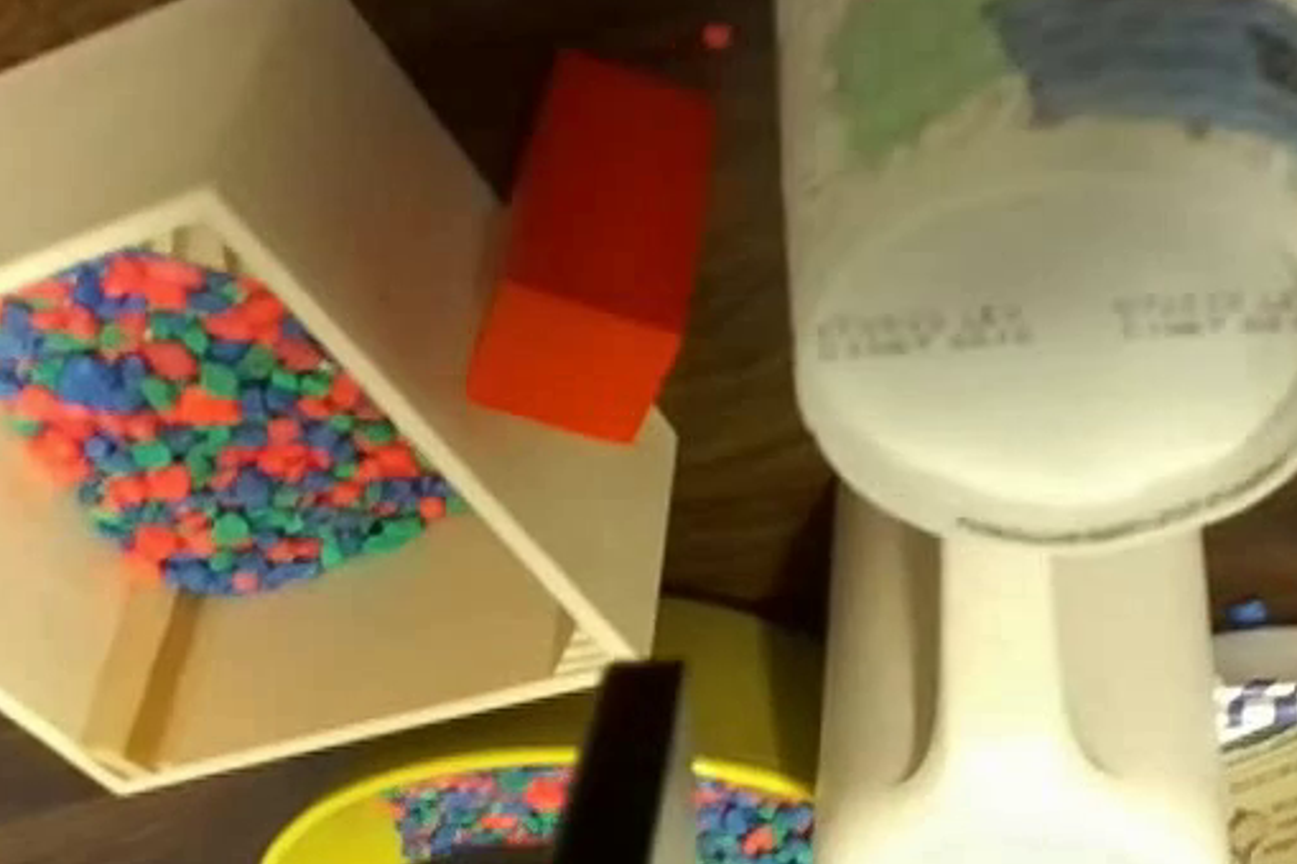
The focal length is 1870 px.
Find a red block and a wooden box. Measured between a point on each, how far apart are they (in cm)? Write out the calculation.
Red block: at (617, 161), depth ≈ 31.0 cm
Wooden box: at (220, 136), depth ≈ 28.0 cm
Difference across the image ≈ 5.6 cm
Depth difference = 31.0 - 28.0 = 3.0 cm
Total distance = √(difference across the image² + depth difference²) = √(5.6² + 3.0²) = 6.4 cm
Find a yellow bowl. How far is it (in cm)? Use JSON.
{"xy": [335, 855], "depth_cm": 43.6}
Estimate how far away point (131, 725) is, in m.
0.401
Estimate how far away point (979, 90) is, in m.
0.195
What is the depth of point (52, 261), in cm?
28.3
